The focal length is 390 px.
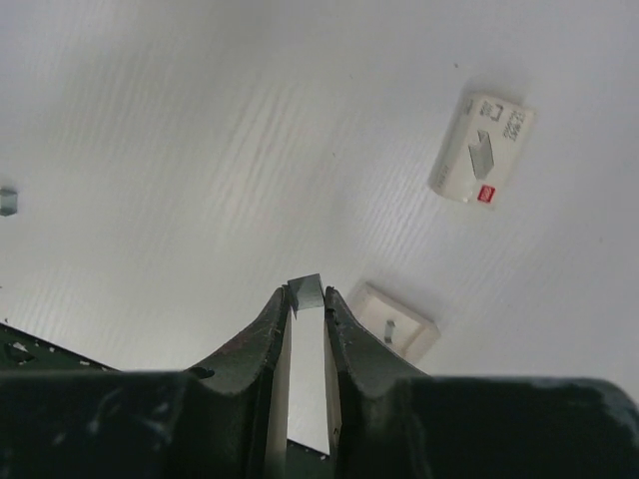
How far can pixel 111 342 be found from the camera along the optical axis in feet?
0.842

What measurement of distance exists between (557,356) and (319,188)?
0.622 feet

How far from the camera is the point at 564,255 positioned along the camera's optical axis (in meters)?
0.229

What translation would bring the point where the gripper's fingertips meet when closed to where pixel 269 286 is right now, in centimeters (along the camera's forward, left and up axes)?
(9.2, 2.7, -0.7)

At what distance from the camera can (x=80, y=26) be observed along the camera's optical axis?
196mm

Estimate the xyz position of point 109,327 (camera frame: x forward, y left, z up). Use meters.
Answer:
(0.253, 0.137, -0.055)

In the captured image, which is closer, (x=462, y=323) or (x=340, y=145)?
(x=340, y=145)

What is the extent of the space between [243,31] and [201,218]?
102 mm

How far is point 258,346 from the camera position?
3.46 inches

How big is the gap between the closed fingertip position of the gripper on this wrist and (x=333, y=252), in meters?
0.085

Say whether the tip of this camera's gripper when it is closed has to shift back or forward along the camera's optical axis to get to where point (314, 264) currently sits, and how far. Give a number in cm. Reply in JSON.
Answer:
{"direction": "forward", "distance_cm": 8.6}

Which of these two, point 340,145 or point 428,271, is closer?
point 340,145

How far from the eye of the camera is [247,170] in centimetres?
21.7

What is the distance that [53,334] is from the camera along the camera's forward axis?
0.838 feet

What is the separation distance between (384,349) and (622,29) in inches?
8.31

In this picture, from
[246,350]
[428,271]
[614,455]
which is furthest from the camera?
[428,271]

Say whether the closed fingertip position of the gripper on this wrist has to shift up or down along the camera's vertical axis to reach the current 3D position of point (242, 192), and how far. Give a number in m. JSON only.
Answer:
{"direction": "up", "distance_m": 0.049}

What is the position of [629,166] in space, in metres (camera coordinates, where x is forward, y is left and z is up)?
(0.211, -0.169, 0.042)

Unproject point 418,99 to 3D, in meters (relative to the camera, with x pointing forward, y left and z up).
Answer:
(0.203, -0.052, 0.075)

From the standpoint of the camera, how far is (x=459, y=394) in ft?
0.107

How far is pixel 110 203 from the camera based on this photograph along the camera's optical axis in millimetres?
226

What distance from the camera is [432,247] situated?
22.9cm

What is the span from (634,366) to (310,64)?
277 millimetres

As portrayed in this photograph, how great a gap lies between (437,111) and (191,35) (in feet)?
0.433

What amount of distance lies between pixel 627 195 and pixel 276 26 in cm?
21.1

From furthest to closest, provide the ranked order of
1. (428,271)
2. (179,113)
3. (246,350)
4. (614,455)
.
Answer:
(428,271) → (179,113) → (246,350) → (614,455)

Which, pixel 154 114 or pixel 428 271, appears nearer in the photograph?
pixel 154 114
